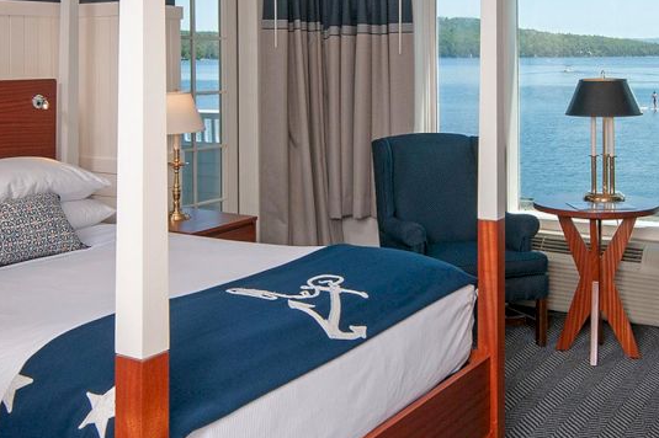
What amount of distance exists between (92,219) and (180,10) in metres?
1.30

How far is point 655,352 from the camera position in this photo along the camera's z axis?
4690mm

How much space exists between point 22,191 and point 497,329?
177cm

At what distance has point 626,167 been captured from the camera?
5290 millimetres

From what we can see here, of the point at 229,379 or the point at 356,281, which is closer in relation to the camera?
the point at 229,379

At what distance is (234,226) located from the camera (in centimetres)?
458

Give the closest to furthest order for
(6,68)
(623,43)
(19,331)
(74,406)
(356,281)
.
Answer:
(74,406) → (19,331) → (356,281) → (6,68) → (623,43)

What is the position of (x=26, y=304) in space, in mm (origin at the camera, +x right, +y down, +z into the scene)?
(-842, 238, 2815)

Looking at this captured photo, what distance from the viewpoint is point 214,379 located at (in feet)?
7.22

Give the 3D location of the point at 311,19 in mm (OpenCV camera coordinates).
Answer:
(-104, -1131, 5708)

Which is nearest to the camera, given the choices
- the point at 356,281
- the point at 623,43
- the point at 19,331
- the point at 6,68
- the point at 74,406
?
the point at 74,406

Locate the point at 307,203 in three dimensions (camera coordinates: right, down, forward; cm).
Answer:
(-13, -9, 576)

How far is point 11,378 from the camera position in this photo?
7.68 feet

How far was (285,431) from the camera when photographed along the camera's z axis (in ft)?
7.43

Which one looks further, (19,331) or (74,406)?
(19,331)

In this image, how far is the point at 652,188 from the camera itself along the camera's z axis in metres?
5.23

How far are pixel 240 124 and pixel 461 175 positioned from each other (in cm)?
132

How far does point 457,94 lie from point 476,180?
84 cm

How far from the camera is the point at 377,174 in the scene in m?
5.01

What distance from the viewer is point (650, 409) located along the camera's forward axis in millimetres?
3949

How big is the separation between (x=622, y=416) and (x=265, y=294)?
1.75 m

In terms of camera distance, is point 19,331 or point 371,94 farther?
point 371,94

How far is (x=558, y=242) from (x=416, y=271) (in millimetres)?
2282
